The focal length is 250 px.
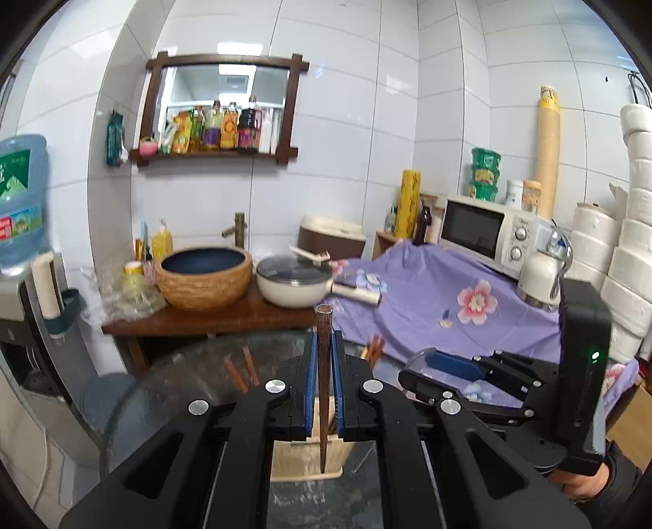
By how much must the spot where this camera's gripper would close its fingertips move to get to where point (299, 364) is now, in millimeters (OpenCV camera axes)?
(-10, 2, -35)

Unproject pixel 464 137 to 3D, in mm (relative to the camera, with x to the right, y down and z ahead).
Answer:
(673, -661, 945)

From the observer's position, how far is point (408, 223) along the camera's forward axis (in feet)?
3.96

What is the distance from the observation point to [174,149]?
2.626 ft

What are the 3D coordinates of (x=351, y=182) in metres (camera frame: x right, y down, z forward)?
(0.136, -0.475, 1.235)

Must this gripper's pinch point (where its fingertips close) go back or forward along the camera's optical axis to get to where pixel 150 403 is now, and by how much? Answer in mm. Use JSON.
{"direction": "forward", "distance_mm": 266}

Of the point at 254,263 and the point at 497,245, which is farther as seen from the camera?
the point at 254,263

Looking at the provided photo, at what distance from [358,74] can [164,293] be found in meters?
1.38

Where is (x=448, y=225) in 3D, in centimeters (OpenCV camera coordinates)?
(55.3, -21.8, 101.2)

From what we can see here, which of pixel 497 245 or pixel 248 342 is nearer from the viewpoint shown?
pixel 248 342

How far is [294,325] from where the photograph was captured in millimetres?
837

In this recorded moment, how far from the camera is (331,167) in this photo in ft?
3.83

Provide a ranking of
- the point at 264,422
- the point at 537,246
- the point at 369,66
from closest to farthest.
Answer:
the point at 264,422 < the point at 537,246 < the point at 369,66

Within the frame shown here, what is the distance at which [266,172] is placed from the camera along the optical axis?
1.07m

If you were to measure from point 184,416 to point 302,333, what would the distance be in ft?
2.34

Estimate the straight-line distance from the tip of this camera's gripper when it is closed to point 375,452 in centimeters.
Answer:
40.7

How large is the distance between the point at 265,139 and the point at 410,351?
3.294ft

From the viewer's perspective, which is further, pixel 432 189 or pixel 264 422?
pixel 432 189

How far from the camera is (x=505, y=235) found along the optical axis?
73.1 cm

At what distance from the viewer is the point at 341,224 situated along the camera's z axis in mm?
1082

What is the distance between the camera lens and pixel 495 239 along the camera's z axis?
78.8cm

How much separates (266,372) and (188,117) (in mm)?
1010

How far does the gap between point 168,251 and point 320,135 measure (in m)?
0.90

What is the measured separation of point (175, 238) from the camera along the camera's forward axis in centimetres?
101.1

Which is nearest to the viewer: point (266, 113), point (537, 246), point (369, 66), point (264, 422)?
point (264, 422)

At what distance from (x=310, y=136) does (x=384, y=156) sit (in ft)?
1.43

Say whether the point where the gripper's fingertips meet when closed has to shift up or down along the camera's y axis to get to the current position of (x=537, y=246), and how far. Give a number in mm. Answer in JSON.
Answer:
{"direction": "up", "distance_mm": 131}
